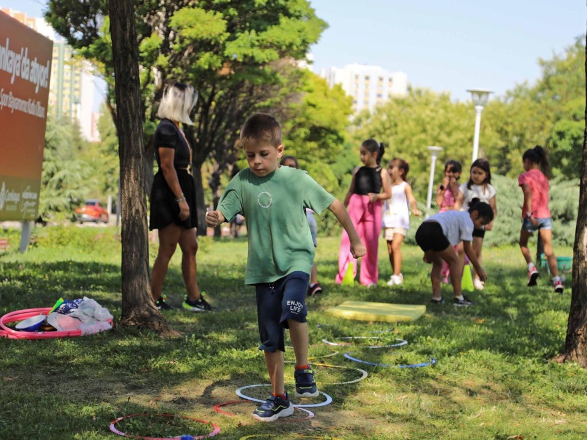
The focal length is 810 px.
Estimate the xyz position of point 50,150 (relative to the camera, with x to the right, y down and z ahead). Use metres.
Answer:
(-14.99, -4.32, 49.84)

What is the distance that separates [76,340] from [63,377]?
1.11 m

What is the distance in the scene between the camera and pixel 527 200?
1137 centimetres

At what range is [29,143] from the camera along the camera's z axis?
523 inches

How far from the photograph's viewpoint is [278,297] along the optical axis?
15.1 feet

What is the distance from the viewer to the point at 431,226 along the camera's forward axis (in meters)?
9.45

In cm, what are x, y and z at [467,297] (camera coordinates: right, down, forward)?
(219, 98, 1014)

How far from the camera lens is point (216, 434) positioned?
4.10 metres

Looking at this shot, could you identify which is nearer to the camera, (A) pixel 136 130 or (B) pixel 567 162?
(A) pixel 136 130

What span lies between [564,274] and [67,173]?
138ft

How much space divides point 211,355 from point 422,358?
1651 mm

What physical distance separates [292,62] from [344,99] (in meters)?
12.8

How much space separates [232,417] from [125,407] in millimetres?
600

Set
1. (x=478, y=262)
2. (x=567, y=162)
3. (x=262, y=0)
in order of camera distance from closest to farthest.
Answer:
(x=478, y=262), (x=262, y=0), (x=567, y=162)

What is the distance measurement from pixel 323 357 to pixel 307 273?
1.87 m

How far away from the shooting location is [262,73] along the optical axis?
28114mm

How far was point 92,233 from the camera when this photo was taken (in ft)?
58.4

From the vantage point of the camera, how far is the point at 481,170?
11.3 metres

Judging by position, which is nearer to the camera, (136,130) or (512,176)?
(136,130)

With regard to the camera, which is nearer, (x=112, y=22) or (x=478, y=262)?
(x=112, y=22)

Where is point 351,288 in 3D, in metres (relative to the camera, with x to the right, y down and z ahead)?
(0.80, 0.94, 11.01)

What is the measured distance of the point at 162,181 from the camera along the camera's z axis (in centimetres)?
781

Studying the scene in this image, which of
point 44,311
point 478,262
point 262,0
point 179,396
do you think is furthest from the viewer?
point 262,0
